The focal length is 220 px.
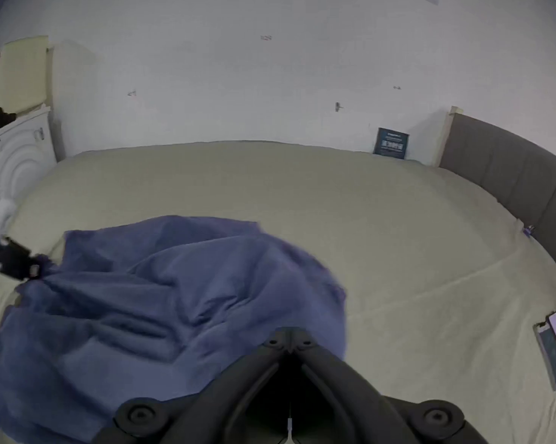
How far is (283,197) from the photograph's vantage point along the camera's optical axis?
17.23 inches

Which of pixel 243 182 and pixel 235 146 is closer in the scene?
pixel 243 182

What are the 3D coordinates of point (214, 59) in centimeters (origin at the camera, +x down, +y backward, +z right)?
(-69.4, -73.0, -28.1)

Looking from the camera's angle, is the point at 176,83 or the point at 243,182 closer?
the point at 243,182

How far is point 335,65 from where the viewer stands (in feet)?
2.440

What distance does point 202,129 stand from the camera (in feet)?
2.952

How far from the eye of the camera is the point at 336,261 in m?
0.290

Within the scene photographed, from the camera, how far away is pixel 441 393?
5.09 inches

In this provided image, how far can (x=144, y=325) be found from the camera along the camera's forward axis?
0.158 meters

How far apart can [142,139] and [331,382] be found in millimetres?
1201

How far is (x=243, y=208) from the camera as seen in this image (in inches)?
15.43

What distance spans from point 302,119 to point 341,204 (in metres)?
0.621

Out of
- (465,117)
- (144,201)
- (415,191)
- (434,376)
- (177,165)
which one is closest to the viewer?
(434,376)

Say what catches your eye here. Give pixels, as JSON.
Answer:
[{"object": "shirt", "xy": [165, 298]}]

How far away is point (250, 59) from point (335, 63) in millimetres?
354

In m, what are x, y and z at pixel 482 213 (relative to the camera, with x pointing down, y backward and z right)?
(-0.035, -0.439, 0.600)

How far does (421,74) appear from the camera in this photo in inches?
27.93

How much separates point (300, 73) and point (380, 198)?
0.670m
